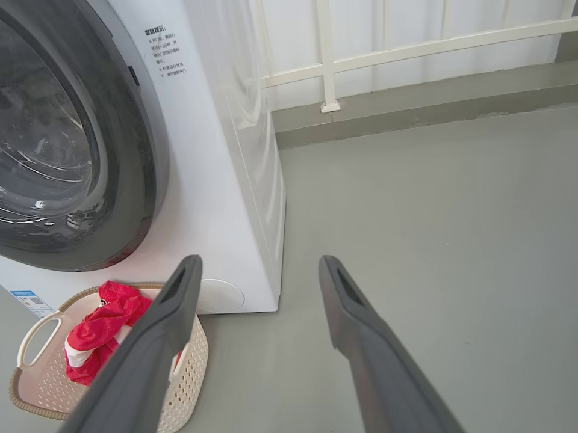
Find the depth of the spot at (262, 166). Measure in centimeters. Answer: 60.2 centimeters
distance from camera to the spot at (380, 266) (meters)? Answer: 0.694 meters
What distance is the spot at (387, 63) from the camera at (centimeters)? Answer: 125.5 centimeters
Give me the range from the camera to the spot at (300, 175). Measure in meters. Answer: 1.084 meters
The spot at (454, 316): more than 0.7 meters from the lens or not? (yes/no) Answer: no
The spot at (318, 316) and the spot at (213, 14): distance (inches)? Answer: 21.2 inches
